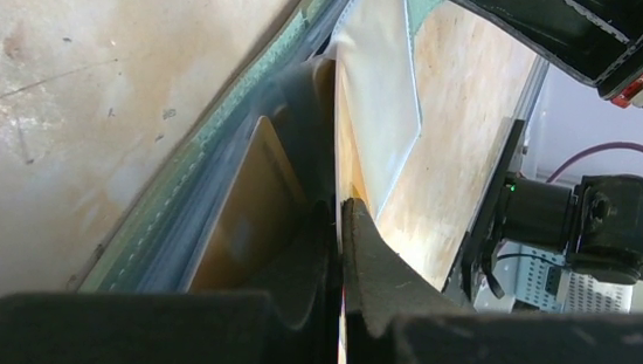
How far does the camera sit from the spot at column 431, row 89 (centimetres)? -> 24.6 cm
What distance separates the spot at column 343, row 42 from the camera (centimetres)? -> 14.5 cm
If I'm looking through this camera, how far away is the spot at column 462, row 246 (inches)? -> 16.0 in
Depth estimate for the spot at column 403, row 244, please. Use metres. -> 0.263 m
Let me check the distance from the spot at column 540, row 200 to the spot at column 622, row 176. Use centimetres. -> 7.0 cm
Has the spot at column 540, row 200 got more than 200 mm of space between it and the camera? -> yes
